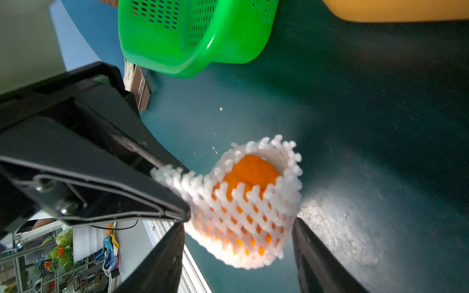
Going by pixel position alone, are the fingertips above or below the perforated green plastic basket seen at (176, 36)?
below
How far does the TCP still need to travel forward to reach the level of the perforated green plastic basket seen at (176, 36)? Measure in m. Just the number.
0.288
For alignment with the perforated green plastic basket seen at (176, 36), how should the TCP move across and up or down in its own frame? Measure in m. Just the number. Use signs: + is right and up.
-0.111, 0.109
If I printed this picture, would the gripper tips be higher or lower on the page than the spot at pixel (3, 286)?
higher
